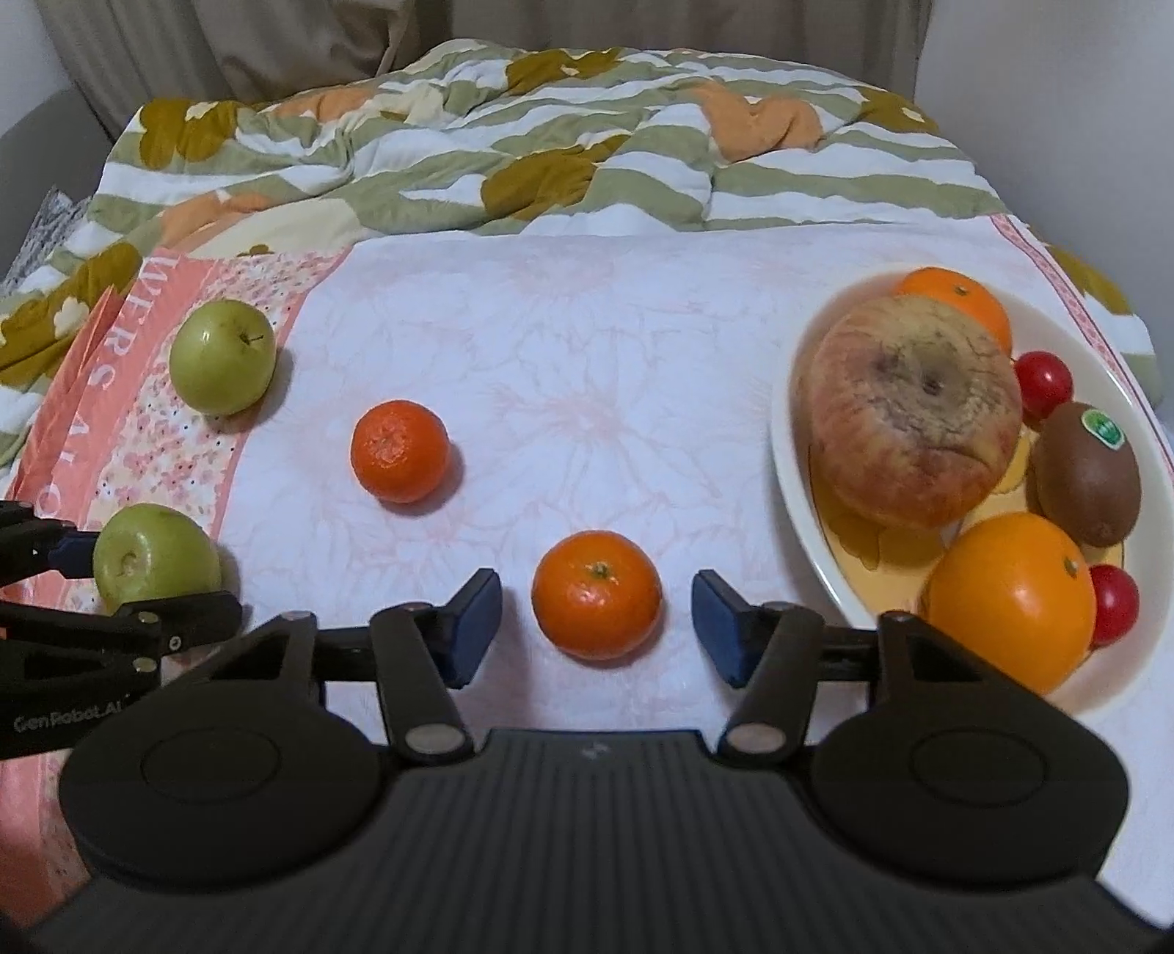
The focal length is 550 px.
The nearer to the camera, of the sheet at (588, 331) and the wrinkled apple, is the wrinkled apple.
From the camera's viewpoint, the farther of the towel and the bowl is the towel.
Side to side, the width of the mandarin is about 3.7 cm.
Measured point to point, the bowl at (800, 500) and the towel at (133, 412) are 33.9 cm apart.
